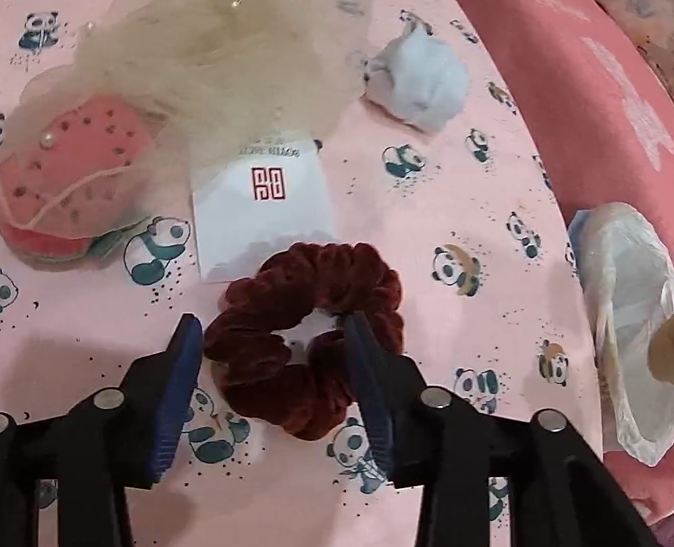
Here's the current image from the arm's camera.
Prompt: Which is nearer to us in this shot, the white card at pixel [263, 210] or the balled pale sock at pixel [420, 86]? Tell me briefly.
Response: The white card is the nearer one.

Prompt: Depth to pixel [256, 9], please. Report lengths in cm. Tell me briefly.
Response: 14.5 centimetres.

Prompt: As seen in the photo, which lies farther from the camera: pixel [231, 70] or pixel [414, 64]? Tell me briefly.
Response: Pixel [414, 64] is more distant.

